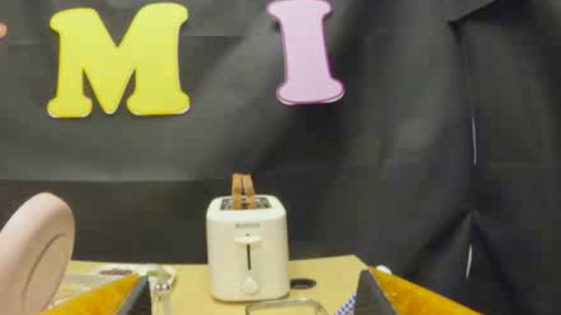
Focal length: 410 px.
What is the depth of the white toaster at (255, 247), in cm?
58.9
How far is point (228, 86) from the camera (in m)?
0.944
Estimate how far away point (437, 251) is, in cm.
93.0
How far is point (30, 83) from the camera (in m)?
0.880
